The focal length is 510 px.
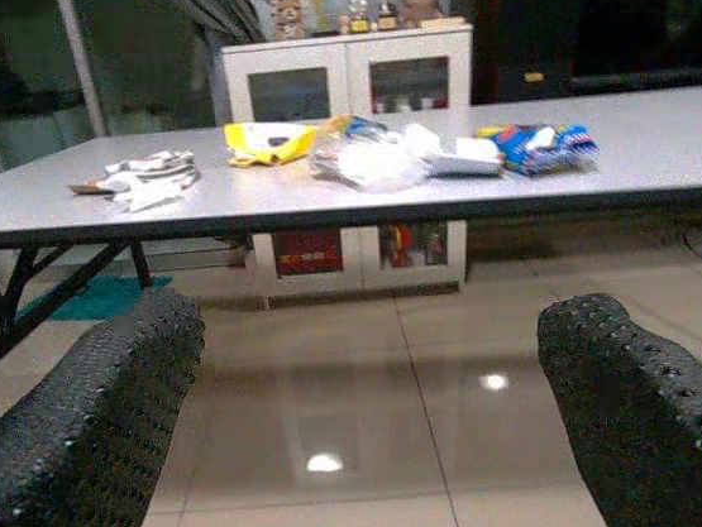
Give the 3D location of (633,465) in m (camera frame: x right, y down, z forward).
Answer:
(0.040, 0.029, 0.074)

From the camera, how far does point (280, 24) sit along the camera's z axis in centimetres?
167.6

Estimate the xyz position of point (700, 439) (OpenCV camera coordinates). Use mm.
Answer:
(40, 20, 61)

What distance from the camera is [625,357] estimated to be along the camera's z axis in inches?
3.01

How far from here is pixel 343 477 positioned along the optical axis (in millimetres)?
1110

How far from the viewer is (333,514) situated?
102.6cm

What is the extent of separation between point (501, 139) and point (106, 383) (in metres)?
0.651

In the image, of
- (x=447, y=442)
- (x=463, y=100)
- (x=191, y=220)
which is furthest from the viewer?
(x=463, y=100)

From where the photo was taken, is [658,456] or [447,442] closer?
[658,456]

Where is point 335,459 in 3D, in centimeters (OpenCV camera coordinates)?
(-3.6, 44.4, 115.9)

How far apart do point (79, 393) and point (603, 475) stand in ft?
0.260

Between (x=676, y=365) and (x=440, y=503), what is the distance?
1078 mm

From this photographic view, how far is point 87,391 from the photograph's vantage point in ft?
0.210

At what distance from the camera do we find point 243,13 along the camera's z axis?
1692 mm

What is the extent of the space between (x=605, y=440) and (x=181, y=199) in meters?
0.638

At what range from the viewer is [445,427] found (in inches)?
48.01

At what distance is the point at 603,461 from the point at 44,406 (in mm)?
82

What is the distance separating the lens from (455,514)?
3.299ft

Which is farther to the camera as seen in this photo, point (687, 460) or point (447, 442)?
point (447, 442)

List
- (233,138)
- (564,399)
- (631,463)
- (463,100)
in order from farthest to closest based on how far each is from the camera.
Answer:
(463,100) → (233,138) → (564,399) → (631,463)

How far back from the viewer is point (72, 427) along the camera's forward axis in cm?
5.9

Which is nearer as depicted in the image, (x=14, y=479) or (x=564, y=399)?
(x=14, y=479)
